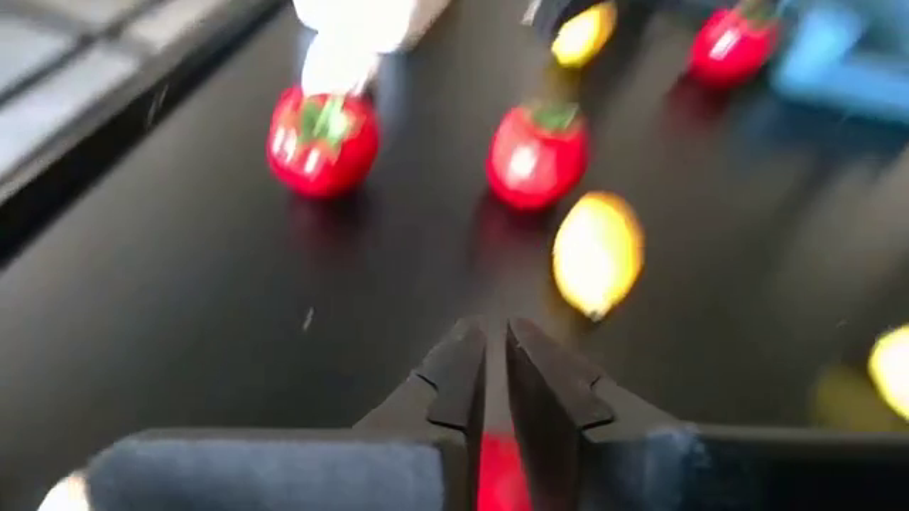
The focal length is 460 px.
Someone named the side of the red tomato at (323, 135) that the yellow lemon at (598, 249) is on and got it wrong. Which side did they name, left or right? -> left
From the camera, which is not to the right of the other, the red tomato at (323, 135) or the yellow lemon? -> the red tomato
If y counts upward from the bottom of the image, does min(y of the red tomato at (323, 135), y of the yellow lemon) equal the y of the red tomato at (323, 135)? -> no
If the image is covered over from the bottom upward, is the red tomato at (323, 135) hidden before the yellow lemon? -> no
